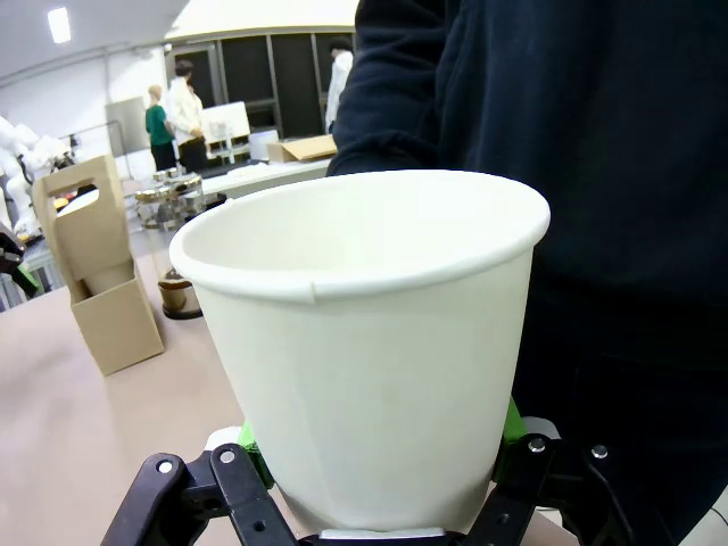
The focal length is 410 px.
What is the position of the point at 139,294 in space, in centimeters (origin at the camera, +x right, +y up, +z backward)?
(-23.8, -1.2, -39.6)

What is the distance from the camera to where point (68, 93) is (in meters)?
4.291

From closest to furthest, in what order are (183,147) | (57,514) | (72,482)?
(57,514)
(72,482)
(183,147)

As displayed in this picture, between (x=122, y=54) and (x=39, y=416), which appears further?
(x=122, y=54)

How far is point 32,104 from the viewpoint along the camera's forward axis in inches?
156.10

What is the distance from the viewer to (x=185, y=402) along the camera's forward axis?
1.137 feet

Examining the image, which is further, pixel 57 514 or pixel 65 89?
pixel 65 89

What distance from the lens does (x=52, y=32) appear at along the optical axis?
286.2cm

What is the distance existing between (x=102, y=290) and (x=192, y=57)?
620.4 centimetres

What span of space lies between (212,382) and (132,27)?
19.247 feet

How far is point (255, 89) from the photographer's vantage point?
5.777m

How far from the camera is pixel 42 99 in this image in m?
4.049

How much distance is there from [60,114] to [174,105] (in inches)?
100.89

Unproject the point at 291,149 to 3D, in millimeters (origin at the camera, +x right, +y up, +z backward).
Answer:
(-305, 565, -1677)

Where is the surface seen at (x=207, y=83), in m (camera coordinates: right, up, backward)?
(-2.348, 2.999, -5.431)

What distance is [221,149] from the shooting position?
190.32 inches

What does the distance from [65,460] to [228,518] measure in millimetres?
178

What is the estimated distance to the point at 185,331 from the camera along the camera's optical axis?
467 mm

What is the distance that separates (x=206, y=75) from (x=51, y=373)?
20.497ft

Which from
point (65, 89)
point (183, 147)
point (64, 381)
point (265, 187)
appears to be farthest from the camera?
point (65, 89)

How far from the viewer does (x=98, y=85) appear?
4.542 metres

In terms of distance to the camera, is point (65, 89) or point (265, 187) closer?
point (265, 187)

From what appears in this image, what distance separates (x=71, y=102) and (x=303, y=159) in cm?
513.7
